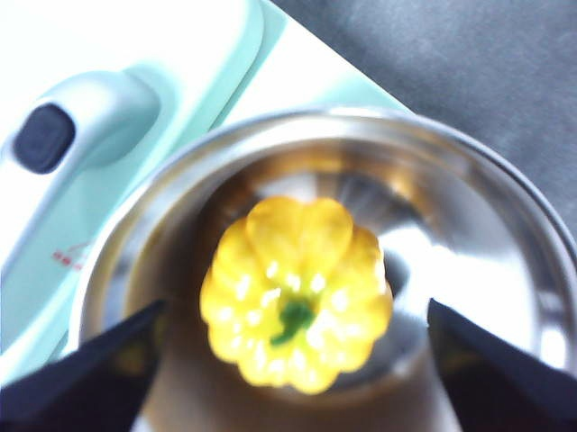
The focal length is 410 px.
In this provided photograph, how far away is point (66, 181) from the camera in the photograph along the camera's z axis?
0.131m

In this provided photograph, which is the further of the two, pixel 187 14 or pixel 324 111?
pixel 187 14

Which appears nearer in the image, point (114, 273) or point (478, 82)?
point (114, 273)

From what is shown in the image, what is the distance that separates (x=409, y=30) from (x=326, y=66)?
3.22 inches

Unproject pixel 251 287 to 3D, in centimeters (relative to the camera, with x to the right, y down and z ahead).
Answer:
(-1.7, 2.7, 15.3)

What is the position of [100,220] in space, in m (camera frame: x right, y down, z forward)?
(-0.081, 0.002, 0.170)

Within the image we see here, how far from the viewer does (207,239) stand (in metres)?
0.172

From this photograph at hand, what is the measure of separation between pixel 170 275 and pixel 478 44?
8.29 inches

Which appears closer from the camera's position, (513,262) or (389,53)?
(513,262)

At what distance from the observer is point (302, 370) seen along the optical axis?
16.1 cm

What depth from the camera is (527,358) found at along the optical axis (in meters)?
0.085

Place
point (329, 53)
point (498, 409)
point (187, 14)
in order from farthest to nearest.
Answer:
point (329, 53)
point (187, 14)
point (498, 409)

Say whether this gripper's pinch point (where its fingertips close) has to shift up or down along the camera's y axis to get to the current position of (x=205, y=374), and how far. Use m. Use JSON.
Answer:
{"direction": "down", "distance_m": 0.042}

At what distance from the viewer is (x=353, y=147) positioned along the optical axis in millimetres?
134

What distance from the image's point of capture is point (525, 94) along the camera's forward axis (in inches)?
9.41

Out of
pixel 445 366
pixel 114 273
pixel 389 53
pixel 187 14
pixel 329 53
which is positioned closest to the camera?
pixel 445 366

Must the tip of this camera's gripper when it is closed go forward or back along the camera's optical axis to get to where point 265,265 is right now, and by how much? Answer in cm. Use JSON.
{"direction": "forward", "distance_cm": 2.7}

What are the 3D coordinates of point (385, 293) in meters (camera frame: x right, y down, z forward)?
(0.036, 0.032, 0.162)

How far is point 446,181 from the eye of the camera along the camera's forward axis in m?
0.137

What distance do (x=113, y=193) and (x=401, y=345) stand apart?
150mm

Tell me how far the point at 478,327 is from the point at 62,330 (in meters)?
0.192

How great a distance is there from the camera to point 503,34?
0.234m

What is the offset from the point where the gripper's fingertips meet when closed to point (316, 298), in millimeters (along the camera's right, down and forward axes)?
(7, 2, 29)

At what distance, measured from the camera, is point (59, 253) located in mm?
170

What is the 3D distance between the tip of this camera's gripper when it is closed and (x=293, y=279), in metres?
0.028

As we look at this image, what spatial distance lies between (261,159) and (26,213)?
0.082 meters

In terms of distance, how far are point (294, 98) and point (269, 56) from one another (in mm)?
21
